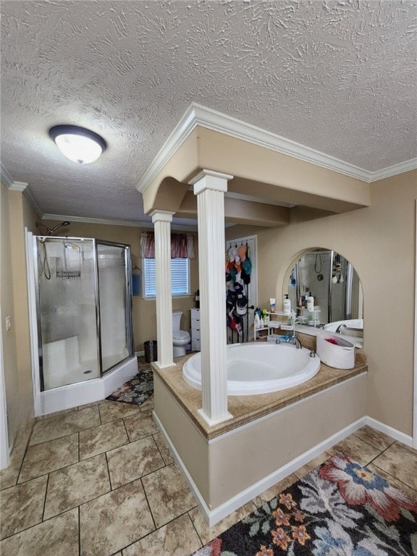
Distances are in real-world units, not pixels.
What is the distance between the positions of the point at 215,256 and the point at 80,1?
1.10 m

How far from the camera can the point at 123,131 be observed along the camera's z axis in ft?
4.64

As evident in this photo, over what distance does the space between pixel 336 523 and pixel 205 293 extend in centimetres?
164

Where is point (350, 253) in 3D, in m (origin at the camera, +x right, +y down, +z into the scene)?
(1.47, -0.25, 2.39)

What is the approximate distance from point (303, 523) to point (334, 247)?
229cm

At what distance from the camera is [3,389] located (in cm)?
184

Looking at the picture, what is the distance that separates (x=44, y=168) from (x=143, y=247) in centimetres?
231

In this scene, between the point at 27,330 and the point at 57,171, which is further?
the point at 27,330

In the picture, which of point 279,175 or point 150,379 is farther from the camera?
point 150,379

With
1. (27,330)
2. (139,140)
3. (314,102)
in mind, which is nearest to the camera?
(314,102)

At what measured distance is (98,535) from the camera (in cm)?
138

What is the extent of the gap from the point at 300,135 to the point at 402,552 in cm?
251

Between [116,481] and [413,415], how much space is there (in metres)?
2.53

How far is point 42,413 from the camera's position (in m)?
2.60

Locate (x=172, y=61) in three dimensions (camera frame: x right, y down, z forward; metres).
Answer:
(-0.15, -0.89, 0.95)

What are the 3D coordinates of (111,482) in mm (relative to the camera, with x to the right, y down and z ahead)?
(-731, 1536, 1726)

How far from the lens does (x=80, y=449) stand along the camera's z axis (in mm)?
2062

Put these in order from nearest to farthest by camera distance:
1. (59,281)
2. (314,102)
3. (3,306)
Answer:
(314,102) → (3,306) → (59,281)

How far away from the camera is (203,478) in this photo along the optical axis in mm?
1488

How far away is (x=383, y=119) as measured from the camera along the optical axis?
1.35 meters

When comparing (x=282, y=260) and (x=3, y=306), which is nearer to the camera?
(x=3, y=306)

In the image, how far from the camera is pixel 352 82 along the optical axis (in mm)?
1073

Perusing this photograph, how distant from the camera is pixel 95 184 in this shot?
7.60ft
